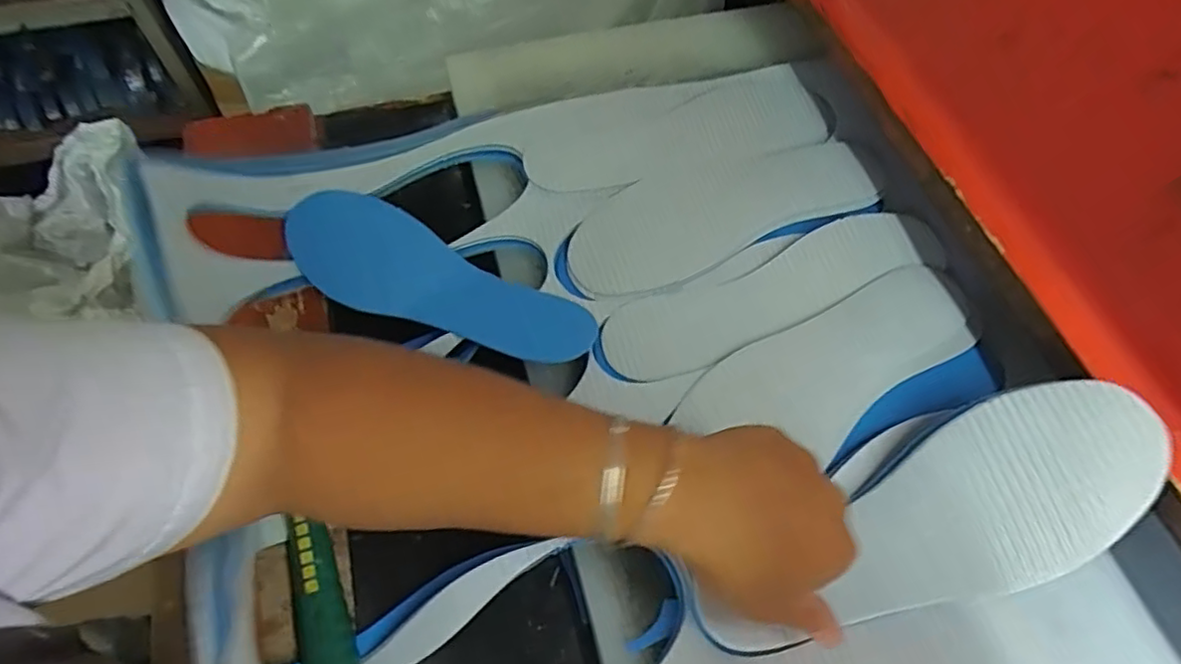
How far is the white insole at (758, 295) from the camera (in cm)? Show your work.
Edge pixels: (607, 360), (929, 230)
Actual size ~ 26.2 cm
Size in pixels = sqrt((929 - 607)**2 + (360 - 230)**2) = 347 px
Focal length ~ 630 px
Depth = focal length * actual size / size in pixels = 630 * 26.2 / 347 = 47.6 cm
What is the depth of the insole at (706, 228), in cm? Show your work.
Edge pixels: (568, 262), (876, 170)
Actual size ~ 26.1 cm
Size in pixels = sqrt((876 - 568)**2 + (262 - 170)**2) = 321 px
Depth = focal length * actual size / size in pixels = 630 * 26.1 / 321 = 51.2 cm
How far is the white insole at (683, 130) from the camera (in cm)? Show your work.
Edge pixels: (524, 164), (813, 101)
Actual size ~ 25.3 cm
Size in pixels = sqrt((813 - 524)**2 + (164 - 101)**2) = 296 px
Depth = focal length * actual size / size in pixels = 630 * 25.3 / 296 = 53.8 cm
